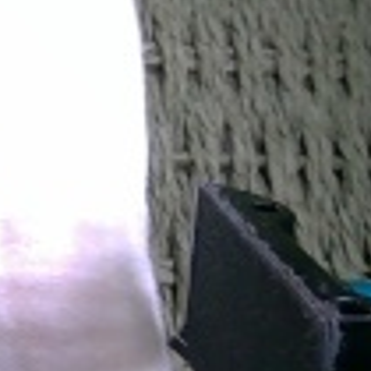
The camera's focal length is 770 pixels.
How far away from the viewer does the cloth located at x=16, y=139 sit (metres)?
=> Around 0.12 metres.
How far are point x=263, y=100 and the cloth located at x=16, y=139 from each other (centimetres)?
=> About 8 centimetres apart.
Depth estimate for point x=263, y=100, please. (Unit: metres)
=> The depth is 0.19 metres.
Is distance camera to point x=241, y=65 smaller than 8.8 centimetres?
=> no
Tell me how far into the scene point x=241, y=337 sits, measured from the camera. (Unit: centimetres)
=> About 10 centimetres from the camera.
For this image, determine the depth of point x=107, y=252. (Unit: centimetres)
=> The camera is 11 centimetres from point x=107, y=252.
